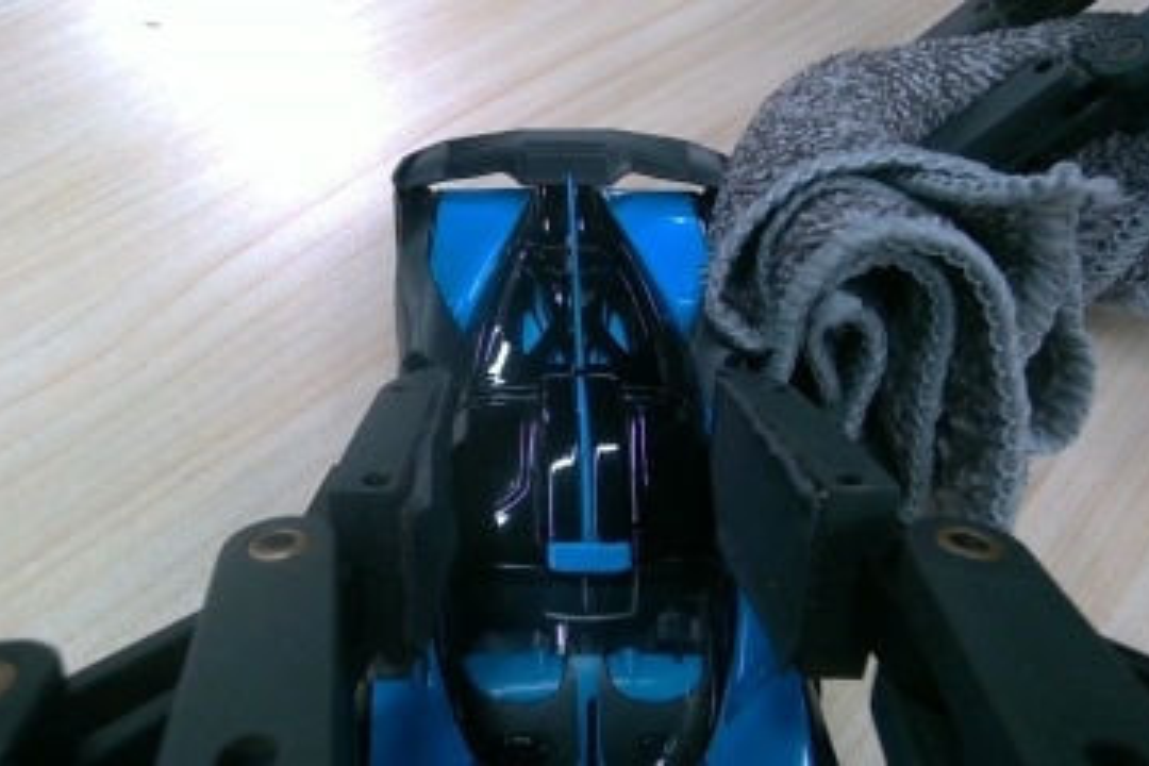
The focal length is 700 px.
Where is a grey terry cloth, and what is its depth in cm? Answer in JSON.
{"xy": [908, 269], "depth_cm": 10.5}
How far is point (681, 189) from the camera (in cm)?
13.1
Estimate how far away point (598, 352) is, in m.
0.102
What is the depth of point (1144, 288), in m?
0.160
